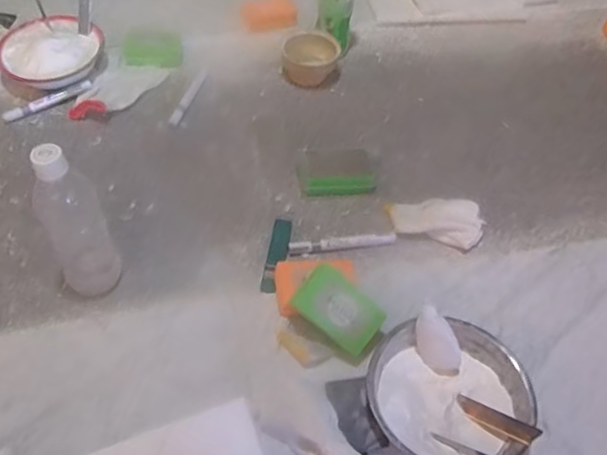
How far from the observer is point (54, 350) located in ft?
1.99

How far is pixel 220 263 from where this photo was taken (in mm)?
705

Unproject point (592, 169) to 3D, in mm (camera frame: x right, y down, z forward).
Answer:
(436, -87, 855)

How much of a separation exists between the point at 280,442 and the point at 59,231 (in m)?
0.32

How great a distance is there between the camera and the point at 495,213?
2.549ft

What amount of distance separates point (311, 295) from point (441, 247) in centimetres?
22.5

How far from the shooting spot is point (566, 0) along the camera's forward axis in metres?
1.10

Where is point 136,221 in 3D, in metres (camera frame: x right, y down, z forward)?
(-0.223, -0.007, 0.730)

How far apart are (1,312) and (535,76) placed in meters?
0.92

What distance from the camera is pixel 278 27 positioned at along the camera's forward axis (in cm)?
99.6

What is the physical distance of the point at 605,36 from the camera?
3.515 feet

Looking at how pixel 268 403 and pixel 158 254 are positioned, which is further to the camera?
pixel 158 254

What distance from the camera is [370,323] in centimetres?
61.2

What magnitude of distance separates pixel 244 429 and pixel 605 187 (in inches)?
25.40

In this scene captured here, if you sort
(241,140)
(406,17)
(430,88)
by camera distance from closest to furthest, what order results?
1. (241,140)
2. (430,88)
3. (406,17)

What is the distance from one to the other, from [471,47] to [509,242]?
448mm

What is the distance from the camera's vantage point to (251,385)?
58.5 cm

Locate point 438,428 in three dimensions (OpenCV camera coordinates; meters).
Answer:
(0.135, 0.202, 0.562)

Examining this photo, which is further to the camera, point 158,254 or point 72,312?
point 158,254

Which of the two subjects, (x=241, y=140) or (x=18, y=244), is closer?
(x=18, y=244)

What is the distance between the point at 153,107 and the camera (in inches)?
34.21

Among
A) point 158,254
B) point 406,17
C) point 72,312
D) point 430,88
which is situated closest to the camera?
point 72,312

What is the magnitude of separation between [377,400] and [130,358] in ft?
0.89
